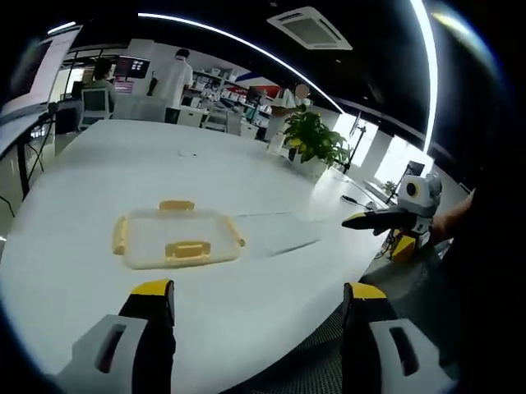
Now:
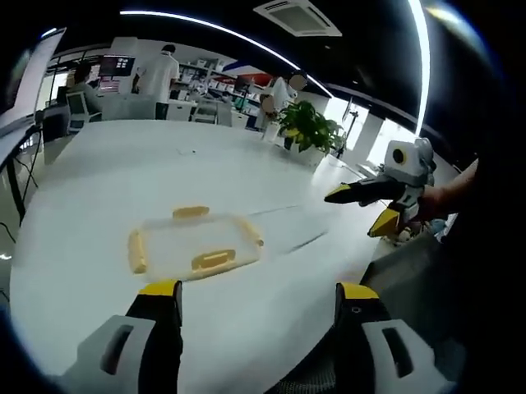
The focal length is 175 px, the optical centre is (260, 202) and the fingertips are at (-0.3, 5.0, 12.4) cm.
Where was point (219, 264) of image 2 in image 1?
[194, 256]
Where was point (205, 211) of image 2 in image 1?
[190, 206]
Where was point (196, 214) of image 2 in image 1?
[182, 208]
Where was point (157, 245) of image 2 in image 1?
[139, 231]
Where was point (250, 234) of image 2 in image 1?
[232, 233]
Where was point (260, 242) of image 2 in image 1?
[241, 241]
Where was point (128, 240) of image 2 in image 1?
[114, 226]
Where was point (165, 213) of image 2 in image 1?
[153, 204]
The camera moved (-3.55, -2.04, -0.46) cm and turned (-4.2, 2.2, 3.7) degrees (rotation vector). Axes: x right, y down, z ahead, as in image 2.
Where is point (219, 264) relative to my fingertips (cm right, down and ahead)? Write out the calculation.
In image 1: (194, 256)
Lens distortion: too large to triangulate
Depth ≈ 20.8 cm
Right of the camera ≈ -5.2 cm
Down from the camera ≈ 7.9 cm
From the fingertips = (right, down, depth) − fingertips = (-5.2, 7.9, 20.8) − (-0.3, 5.0, 12.4) = (-4.9, 2.9, 8.4) cm
Between the fingers? no
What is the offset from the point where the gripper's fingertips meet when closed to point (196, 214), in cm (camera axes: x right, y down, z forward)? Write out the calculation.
In image 1: (182, 208)
Lens distortion: too large to triangulate
Depth ≈ 26.6 cm
Right of the camera ≈ -10.2 cm
Down from the camera ≈ 1.9 cm
From the fingertips = (right, down, depth) − fingertips = (-10.2, 1.9, 26.6) − (-0.3, 5.0, 12.4) = (-9.9, -3.1, 14.2) cm
Between the fingers? no
